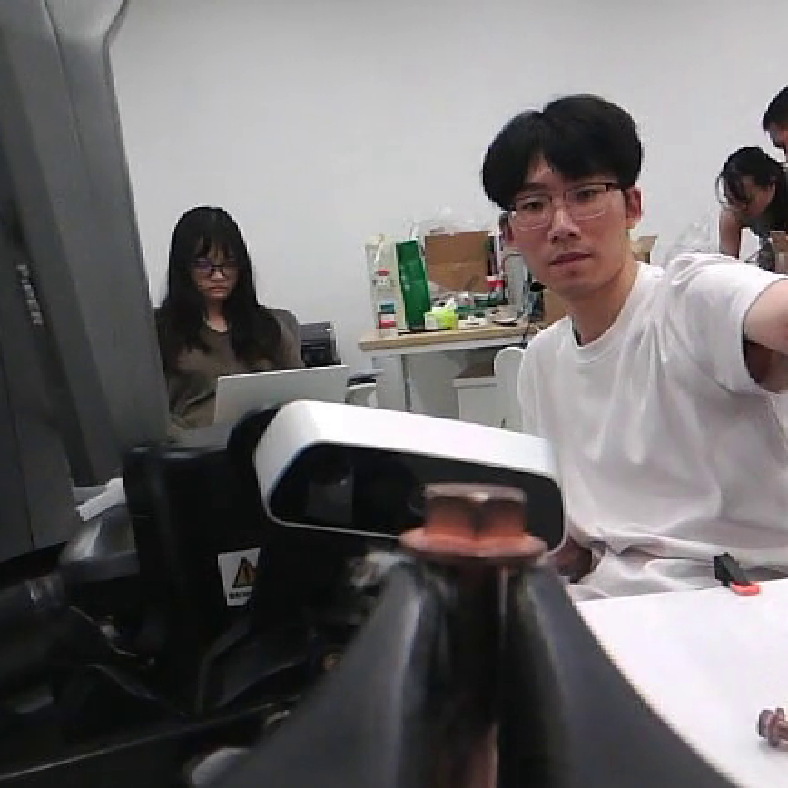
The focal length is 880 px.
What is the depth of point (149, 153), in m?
3.56
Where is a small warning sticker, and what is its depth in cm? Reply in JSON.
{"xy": [240, 578], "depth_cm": 24.0}
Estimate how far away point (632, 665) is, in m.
0.57
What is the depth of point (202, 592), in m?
0.24
